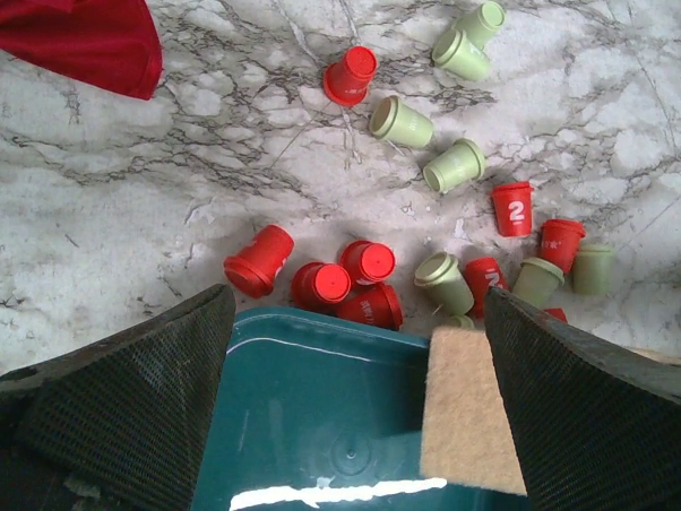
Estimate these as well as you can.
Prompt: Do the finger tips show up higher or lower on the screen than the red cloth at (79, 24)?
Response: Lower.

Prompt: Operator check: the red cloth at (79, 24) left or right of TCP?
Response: Left.

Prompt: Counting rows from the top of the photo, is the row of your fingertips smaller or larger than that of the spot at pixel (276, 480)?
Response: Smaller.

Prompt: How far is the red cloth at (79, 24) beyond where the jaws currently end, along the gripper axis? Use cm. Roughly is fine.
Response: 21 cm.

